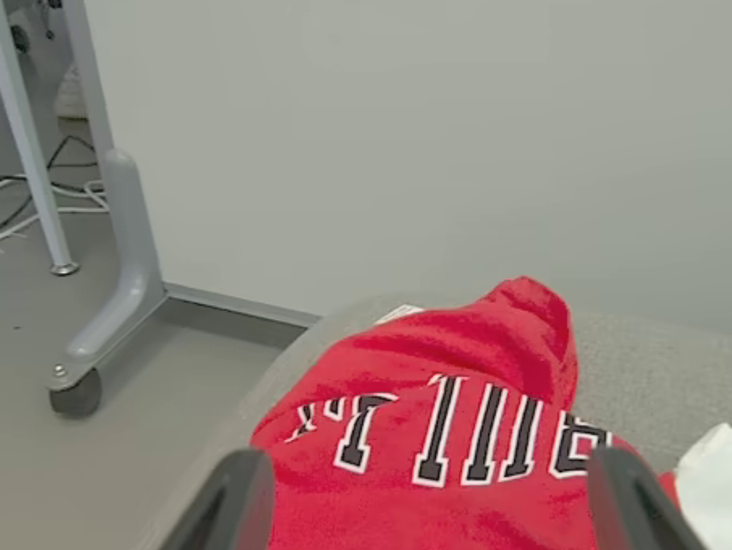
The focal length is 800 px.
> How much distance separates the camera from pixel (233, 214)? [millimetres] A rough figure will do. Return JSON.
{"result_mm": 919}
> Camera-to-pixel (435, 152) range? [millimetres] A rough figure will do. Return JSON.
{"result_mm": 782}
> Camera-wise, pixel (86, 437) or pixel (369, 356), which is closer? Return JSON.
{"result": "pixel (369, 356)"}
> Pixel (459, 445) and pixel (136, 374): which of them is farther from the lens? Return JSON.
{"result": "pixel (136, 374)"}
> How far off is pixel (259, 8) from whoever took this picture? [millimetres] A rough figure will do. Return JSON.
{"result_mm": 763}
